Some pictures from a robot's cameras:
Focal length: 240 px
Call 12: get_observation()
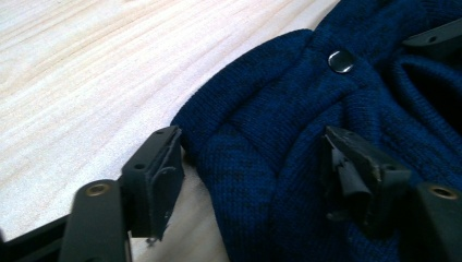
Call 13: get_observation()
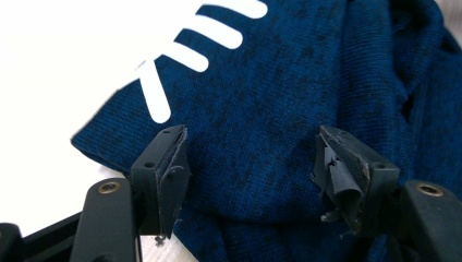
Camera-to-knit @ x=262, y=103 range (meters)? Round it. The range from the camera to the knit @ x=262, y=103 is 0.13 m.
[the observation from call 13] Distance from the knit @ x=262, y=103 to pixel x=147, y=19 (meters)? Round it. The 3D distance between pixel x=147, y=19 and the knit @ x=262, y=103 comes to 0.13 m.
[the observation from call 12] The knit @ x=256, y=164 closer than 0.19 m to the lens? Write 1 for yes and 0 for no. 1
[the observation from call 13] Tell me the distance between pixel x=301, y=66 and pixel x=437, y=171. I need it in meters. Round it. The distance separating pixel x=301, y=66 and pixel x=437, y=171 is roughly 0.09 m.
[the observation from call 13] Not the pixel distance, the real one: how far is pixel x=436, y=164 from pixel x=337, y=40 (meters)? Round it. Pixel x=337, y=40 lies at a distance from pixel x=436, y=164 of about 0.09 m.
